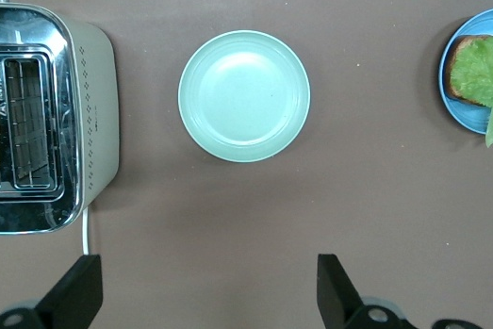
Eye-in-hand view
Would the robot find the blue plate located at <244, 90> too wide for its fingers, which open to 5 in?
Yes.
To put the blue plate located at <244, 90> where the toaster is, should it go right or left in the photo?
Left.
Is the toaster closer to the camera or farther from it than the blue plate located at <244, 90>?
Closer.
